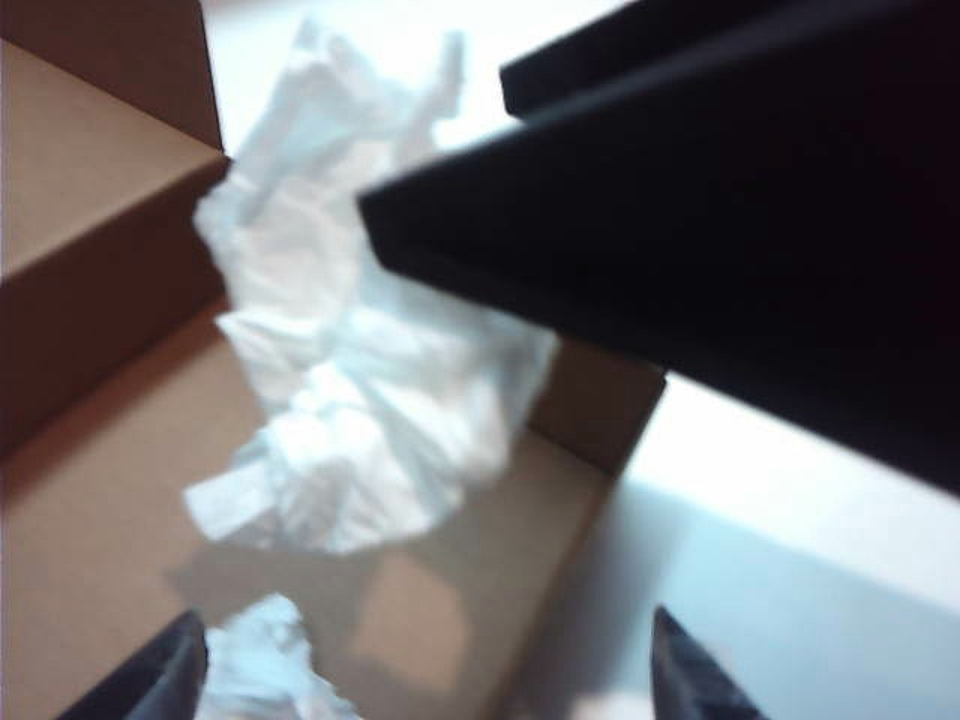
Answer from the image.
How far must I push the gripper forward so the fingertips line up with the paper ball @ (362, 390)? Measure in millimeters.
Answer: 40 mm
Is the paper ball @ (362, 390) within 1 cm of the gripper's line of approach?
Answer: no
